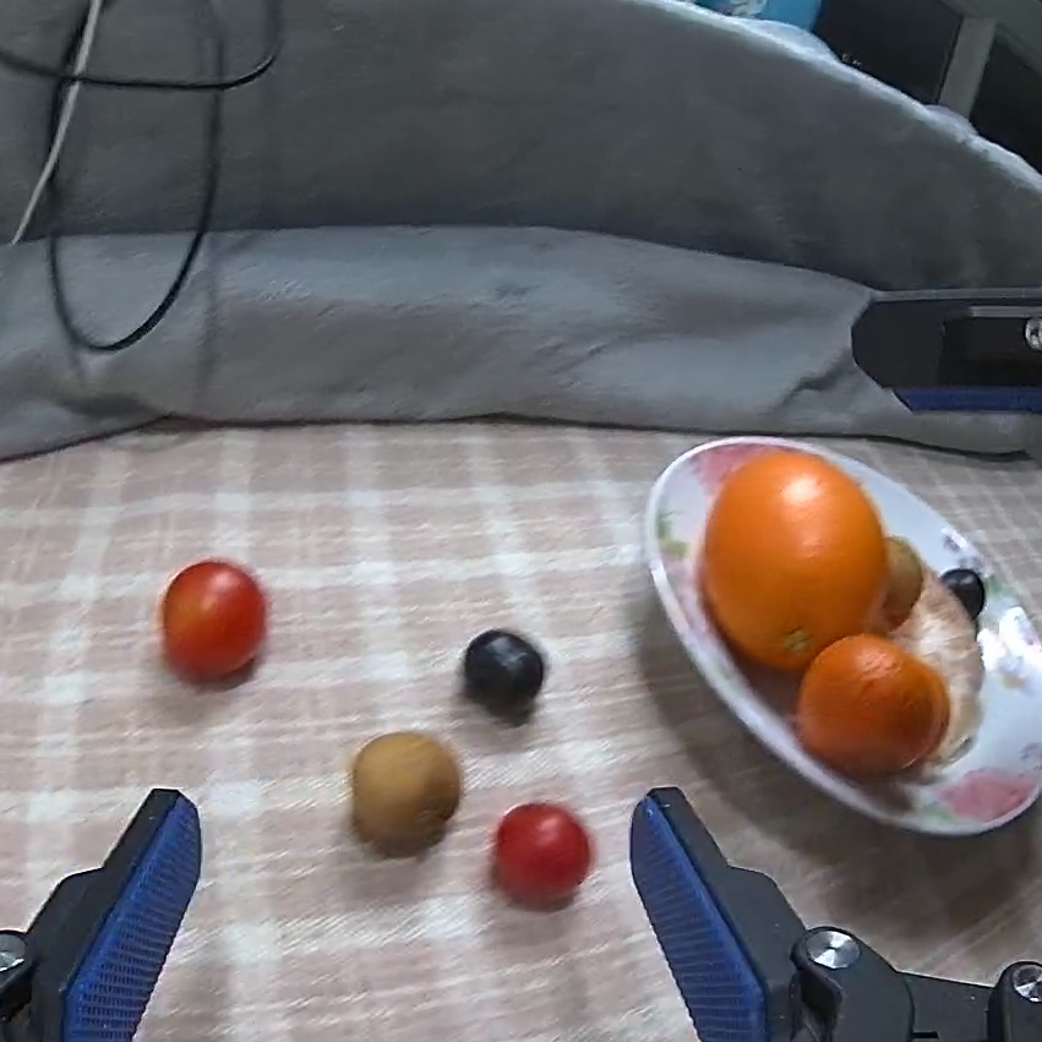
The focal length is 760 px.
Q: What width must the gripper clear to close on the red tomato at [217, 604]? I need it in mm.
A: About 29 mm
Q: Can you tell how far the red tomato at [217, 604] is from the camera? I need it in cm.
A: About 20.0 cm
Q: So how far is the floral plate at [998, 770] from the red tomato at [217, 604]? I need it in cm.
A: About 25.2 cm
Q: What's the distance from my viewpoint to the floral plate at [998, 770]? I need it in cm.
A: About 18.9 cm
